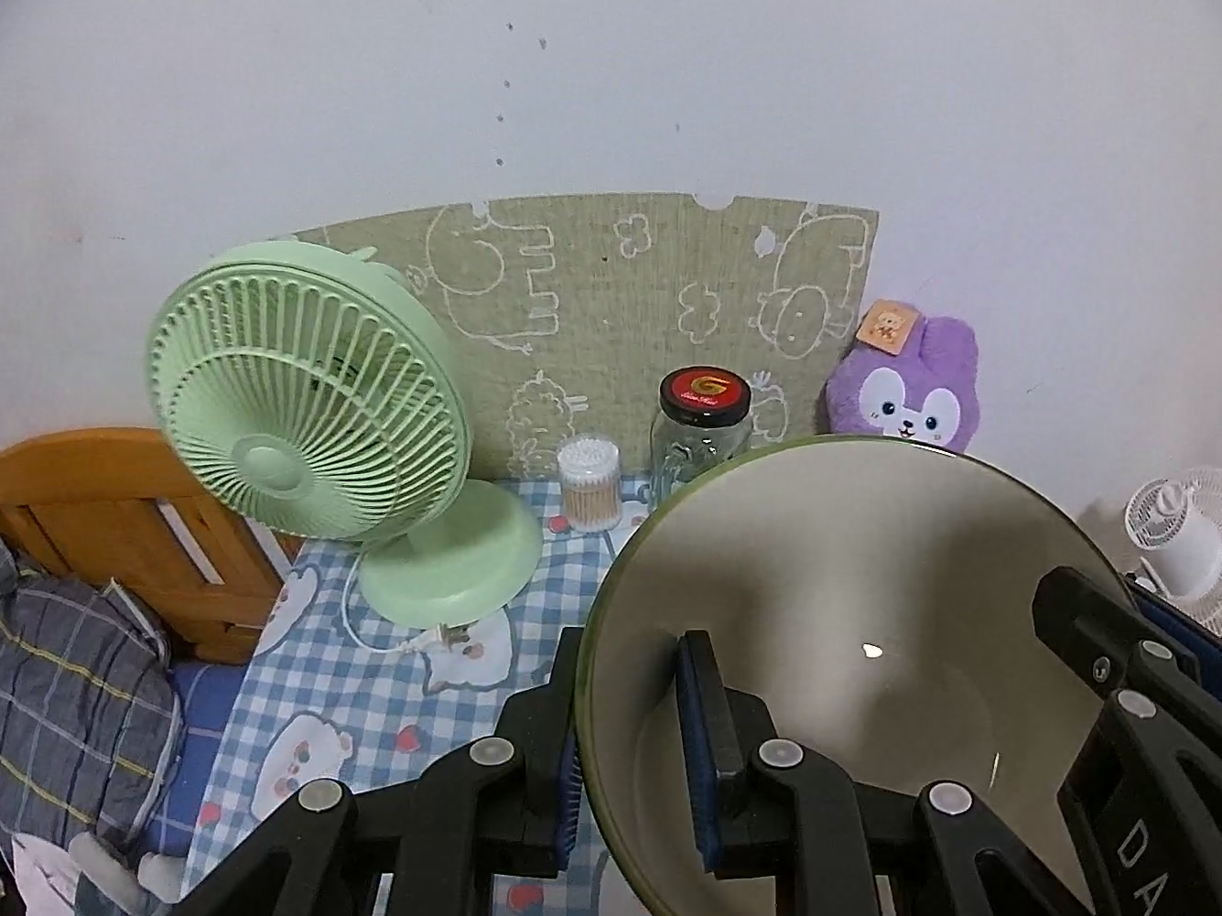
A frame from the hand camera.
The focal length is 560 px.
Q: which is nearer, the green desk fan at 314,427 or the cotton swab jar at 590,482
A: green desk fan
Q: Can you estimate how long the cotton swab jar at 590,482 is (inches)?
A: 3.3
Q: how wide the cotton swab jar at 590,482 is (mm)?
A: 50
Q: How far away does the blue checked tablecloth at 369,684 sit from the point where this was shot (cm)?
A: 38.6
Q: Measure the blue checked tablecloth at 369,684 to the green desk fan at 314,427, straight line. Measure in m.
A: 0.233
